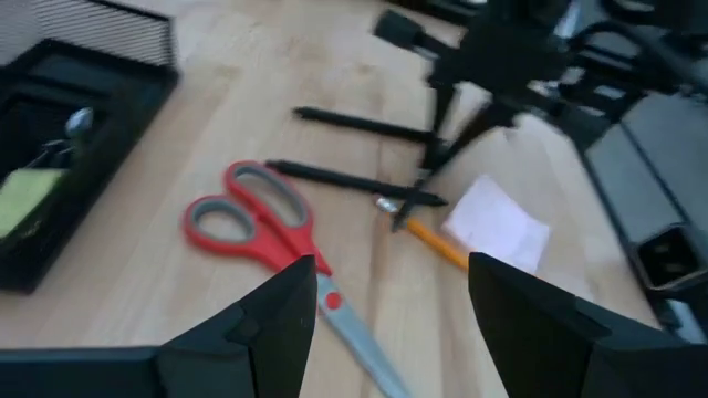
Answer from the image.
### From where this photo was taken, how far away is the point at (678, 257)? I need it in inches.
10.5 inches

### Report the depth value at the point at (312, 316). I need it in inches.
3.8 inches

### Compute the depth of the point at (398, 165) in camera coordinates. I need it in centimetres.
30.5 centimetres

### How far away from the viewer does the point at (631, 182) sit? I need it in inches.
76.7 inches

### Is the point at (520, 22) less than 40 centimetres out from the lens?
yes

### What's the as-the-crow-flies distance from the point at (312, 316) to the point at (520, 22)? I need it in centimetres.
19.4 centimetres

